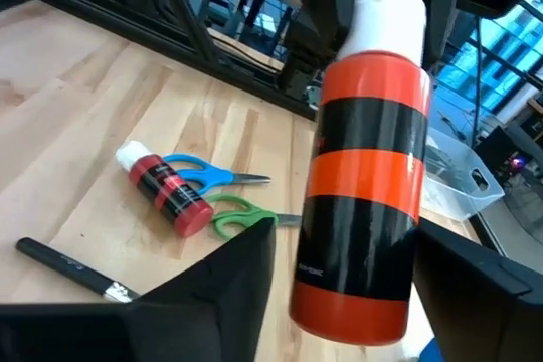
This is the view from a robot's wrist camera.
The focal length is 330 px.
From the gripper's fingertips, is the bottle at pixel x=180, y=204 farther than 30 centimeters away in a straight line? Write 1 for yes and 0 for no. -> 0
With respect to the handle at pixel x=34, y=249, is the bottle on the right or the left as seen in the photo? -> Right.
